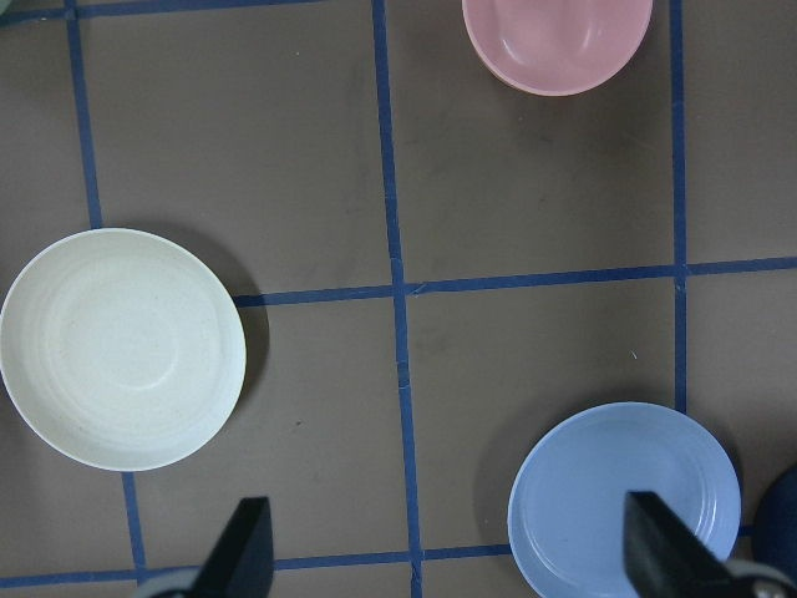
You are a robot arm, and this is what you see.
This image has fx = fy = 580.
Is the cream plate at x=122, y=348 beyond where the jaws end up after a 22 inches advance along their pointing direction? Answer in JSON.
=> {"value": false}
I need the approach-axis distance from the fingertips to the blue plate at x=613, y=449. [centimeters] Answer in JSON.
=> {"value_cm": 33.5}
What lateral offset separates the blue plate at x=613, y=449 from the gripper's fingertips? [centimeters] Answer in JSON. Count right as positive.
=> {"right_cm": 17.2}
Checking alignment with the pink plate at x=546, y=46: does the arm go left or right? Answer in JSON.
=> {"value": "right"}
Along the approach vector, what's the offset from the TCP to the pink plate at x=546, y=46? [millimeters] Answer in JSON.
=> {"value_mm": 320}
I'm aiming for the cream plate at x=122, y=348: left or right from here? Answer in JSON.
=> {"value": "left"}
